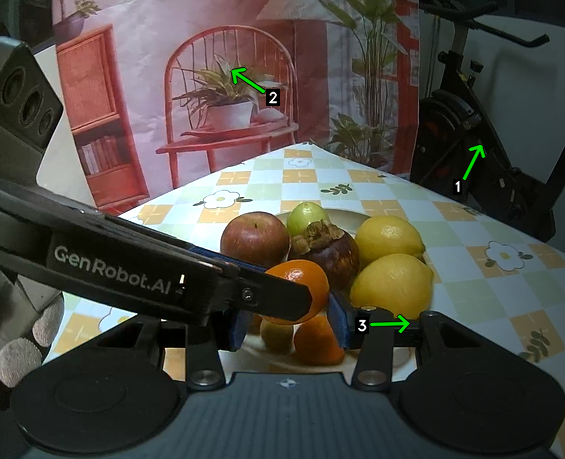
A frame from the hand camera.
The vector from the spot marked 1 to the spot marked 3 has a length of forty-one inches.
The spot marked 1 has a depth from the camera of thirty-two inches.
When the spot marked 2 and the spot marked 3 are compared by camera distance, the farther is the spot marked 2.
